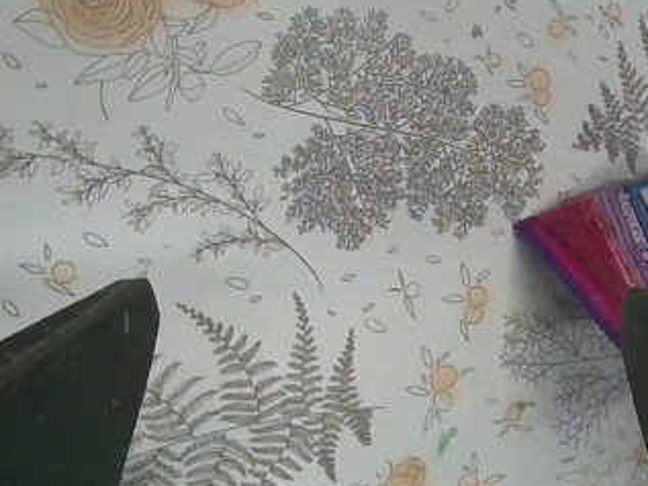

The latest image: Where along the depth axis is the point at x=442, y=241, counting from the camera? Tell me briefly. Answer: Its depth is about 32.4 centimeters.
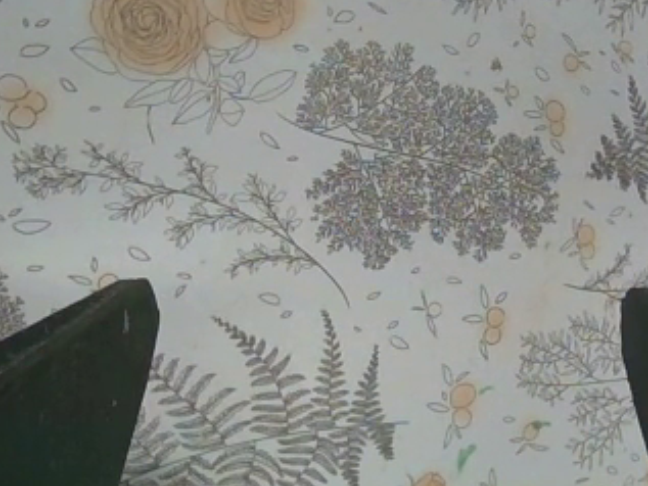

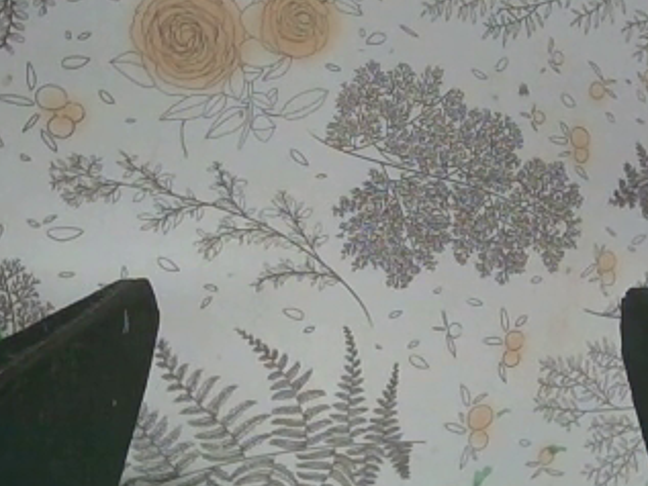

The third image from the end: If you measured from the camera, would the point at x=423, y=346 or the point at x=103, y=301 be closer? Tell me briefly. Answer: The point at x=103, y=301 is closer.
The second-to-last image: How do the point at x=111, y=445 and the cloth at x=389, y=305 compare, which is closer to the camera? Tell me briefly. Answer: The point at x=111, y=445 is closer to the camera.
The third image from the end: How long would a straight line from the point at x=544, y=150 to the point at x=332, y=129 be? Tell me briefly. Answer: approx 10.0 centimeters
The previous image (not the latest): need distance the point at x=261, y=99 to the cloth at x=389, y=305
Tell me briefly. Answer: I get 9.7 centimeters.
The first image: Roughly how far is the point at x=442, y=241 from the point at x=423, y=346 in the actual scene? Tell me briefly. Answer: The distance is about 4.3 centimeters.
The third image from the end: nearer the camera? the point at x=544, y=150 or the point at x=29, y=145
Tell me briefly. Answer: The point at x=29, y=145 is closer.
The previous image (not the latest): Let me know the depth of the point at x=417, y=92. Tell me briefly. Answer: It's about 32.3 centimeters away.
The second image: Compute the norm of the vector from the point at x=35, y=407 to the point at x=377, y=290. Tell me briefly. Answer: Close to 22.6 centimeters.
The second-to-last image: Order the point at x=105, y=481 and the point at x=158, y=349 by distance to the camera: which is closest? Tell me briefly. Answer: The point at x=105, y=481 is nearer the lens.
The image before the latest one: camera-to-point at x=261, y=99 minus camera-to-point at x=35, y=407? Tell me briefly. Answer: Roughly 19.2 centimeters.
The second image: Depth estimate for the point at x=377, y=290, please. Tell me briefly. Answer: That's 32.4 centimeters.
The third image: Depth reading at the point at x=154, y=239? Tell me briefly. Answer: Roughly 28.8 centimeters from the viewpoint.
